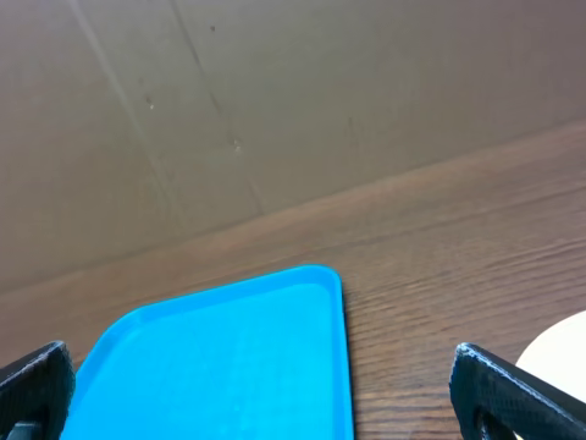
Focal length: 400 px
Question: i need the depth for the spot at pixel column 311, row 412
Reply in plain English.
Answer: It's about 29.2 cm away.

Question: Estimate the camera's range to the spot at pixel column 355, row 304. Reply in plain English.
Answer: I'd say 38.3 cm.

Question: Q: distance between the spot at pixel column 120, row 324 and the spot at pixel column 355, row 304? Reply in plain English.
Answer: ~29.2 cm

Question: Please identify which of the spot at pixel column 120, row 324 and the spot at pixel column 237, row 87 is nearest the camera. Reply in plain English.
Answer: That would be the spot at pixel column 120, row 324.

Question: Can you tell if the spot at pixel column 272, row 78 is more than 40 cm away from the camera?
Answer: Yes.

